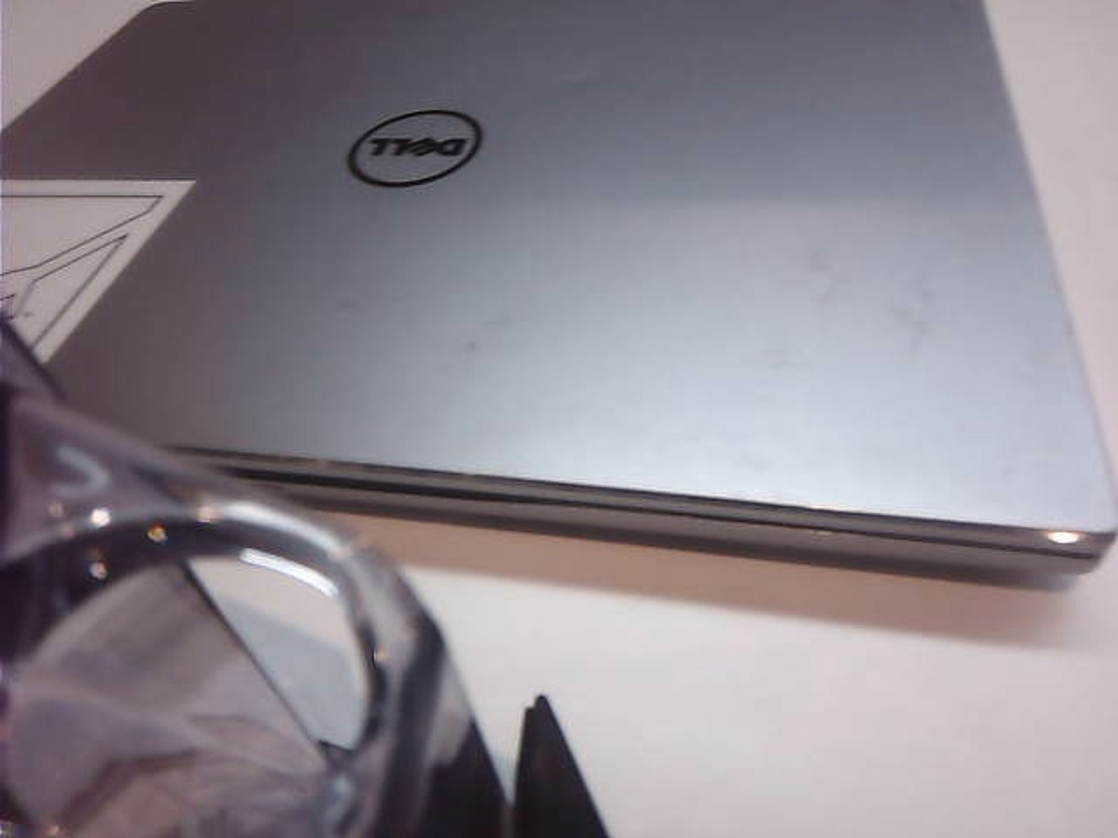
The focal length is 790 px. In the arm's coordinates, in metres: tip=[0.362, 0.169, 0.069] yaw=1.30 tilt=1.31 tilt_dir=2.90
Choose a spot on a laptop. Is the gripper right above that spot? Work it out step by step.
Laptop: pixel (689, 271)
Going straight down, the gripper lands at: (528, 799)
Gap right in the image: about 0.031 m
Gap up in the image: about 0.111 m
Image right, in the arm's axes = (cos(yaw), sin(yaw)) = (cos(1.30), sin(1.30)) = (0.267, 0.964)
Image up, in the arm's axes = (-sin(yaw), cos(yaw)) = (-0.964, 0.267)
Move = gap right * image right + gap up * image up = 0.031 * (0.267, 0.964) + 0.111 * (-0.964, 0.267) = (-0.099, 0.060) m
New position = tip + move = (0.362, 0.169) + (-0.099, 0.060) = (0.263, 0.229) m
Distance to move = sqrt((-0.099)^2 + 0.060^2) = 0.116 m
Lined up (within 0.02 m)? 0.116 >= 0.02, so no
